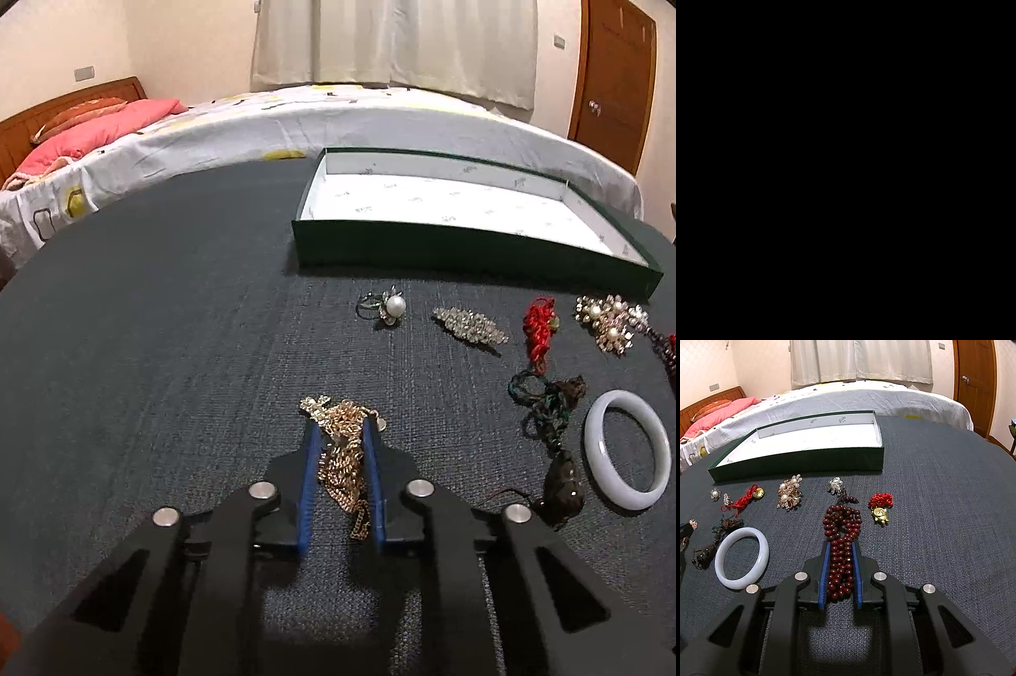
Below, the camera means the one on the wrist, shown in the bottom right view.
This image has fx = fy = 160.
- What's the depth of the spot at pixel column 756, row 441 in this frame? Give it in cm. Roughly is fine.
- 37 centimetres
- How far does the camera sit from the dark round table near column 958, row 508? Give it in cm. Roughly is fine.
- 15 centimetres
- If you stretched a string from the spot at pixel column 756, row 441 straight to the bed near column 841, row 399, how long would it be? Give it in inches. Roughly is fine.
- 13 inches
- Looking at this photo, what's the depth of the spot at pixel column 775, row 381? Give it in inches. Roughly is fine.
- 55 inches
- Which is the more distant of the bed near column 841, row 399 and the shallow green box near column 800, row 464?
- the bed
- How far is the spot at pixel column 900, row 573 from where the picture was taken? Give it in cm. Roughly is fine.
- 11 centimetres
